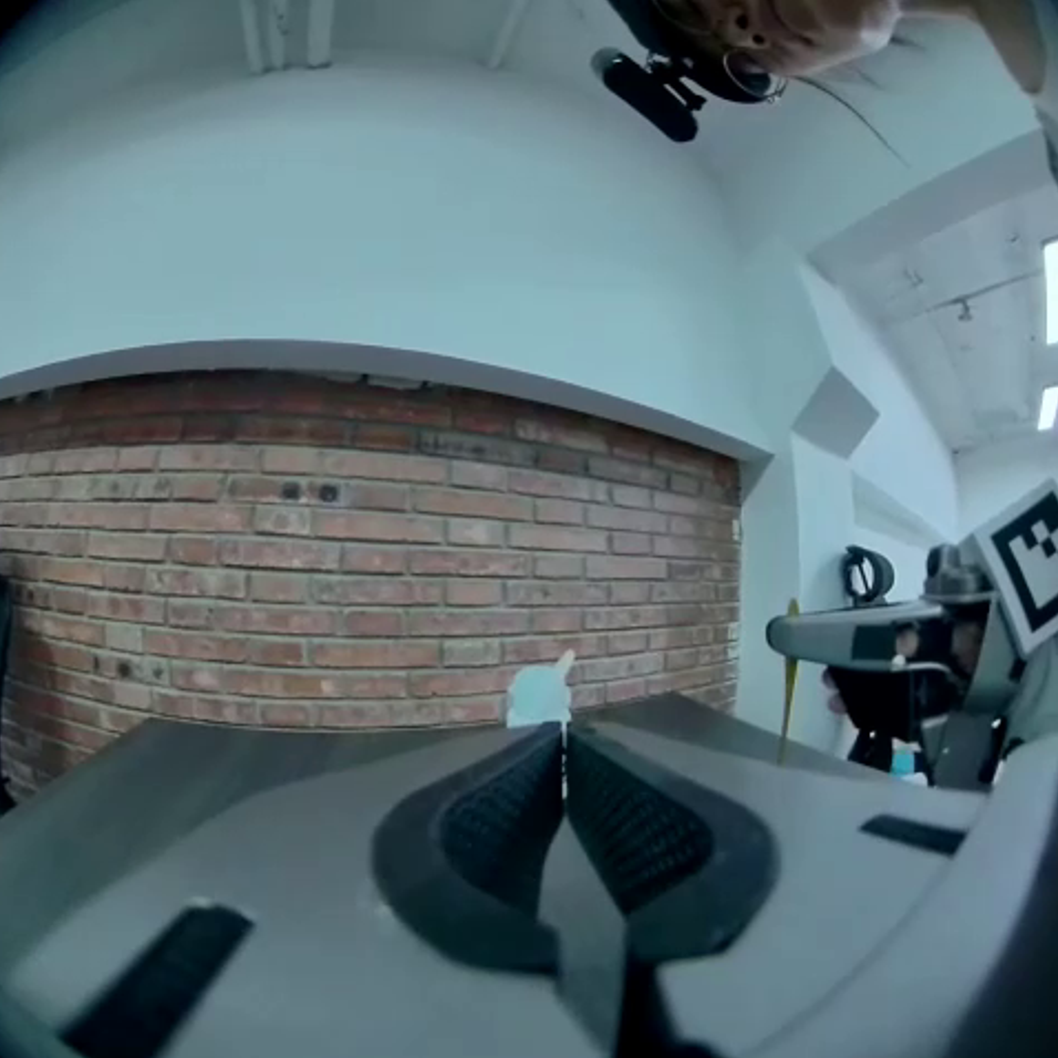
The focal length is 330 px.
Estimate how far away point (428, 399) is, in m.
0.598
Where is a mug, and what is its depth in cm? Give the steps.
Pixel: (536, 698)
Opposite edges: (510, 688), (569, 692)
Apparent size = √((569 − 510)² + (692 − 688)²) = 59 px
Real size ≈ 7.6 cm
Depth = focal length × real size / apparent size = 330 × 7.6 / 59 = 42.5 cm
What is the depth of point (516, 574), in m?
0.662
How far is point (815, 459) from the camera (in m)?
0.834
